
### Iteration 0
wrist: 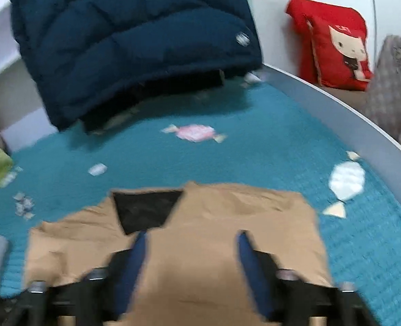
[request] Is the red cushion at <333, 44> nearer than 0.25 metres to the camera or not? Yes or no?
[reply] no
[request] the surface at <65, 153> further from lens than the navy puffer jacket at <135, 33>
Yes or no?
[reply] yes
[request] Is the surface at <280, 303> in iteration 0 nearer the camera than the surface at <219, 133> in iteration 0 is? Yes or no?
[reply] yes
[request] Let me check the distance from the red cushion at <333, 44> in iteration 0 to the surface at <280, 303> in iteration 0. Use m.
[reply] 0.914

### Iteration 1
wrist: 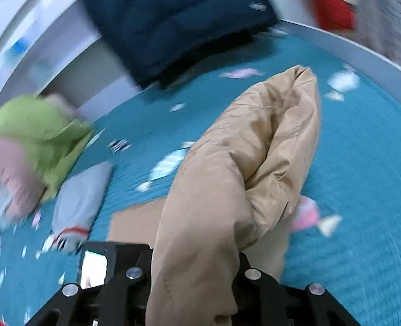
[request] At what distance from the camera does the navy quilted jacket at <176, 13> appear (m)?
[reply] 0.569
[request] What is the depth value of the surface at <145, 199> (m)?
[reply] 0.454
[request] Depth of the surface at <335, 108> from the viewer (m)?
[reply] 0.363

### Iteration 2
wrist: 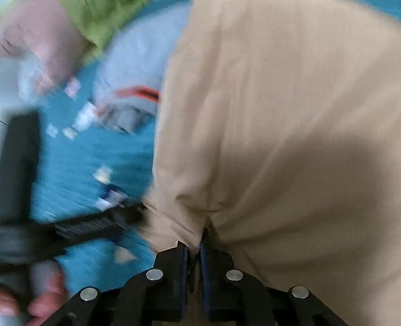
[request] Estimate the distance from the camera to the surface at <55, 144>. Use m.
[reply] 0.506
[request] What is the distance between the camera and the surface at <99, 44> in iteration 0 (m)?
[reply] 0.393
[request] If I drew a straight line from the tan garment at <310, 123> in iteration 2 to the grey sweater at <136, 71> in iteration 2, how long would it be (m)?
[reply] 0.285
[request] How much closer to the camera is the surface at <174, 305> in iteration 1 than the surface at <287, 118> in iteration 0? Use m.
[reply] 0.443
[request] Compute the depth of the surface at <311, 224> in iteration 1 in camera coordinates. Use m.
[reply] 0.249
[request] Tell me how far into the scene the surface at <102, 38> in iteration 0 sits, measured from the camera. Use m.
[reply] 0.390
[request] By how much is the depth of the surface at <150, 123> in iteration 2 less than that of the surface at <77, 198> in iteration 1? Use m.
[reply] 0.231
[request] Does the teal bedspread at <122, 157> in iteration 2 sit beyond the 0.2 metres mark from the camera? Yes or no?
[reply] yes
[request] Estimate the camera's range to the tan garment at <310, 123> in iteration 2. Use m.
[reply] 0.119
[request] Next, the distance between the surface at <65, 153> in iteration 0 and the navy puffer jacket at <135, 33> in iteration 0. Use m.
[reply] 0.437
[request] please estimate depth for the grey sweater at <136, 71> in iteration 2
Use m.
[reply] 0.309
